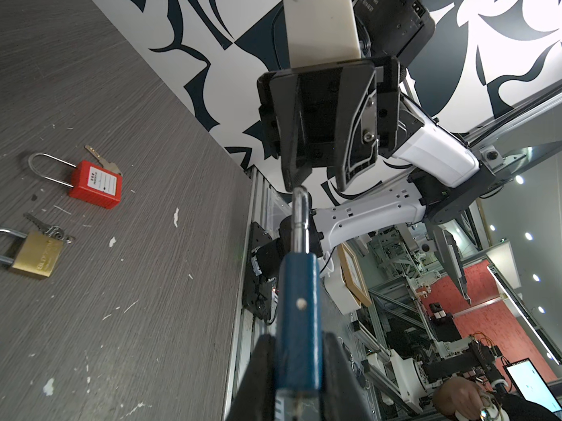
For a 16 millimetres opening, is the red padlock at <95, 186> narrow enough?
no
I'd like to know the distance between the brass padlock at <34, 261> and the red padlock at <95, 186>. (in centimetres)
It's about 9.6 centimetres.
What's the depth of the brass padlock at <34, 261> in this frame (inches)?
Roughly 9.3 inches.
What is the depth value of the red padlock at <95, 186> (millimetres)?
The depth is 306 millimetres.
